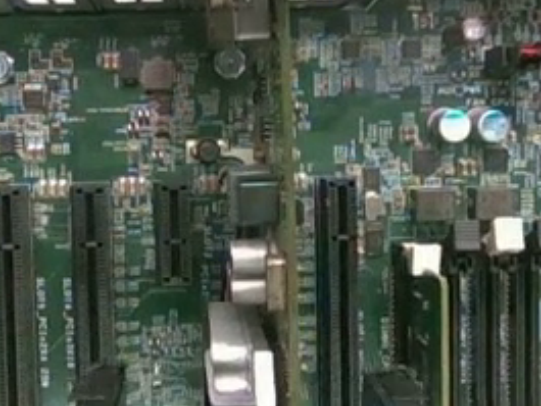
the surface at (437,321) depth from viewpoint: 19.2 cm
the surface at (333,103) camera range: 20.6 cm
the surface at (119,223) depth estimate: 20.2 cm
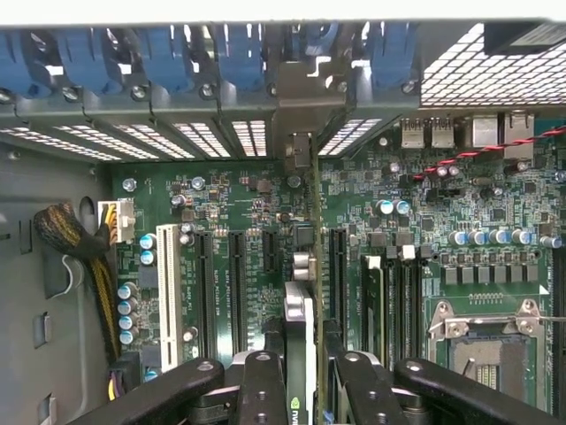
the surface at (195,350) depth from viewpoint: 21.4 cm
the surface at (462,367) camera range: 21.8 cm
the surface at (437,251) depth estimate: 21.8 cm
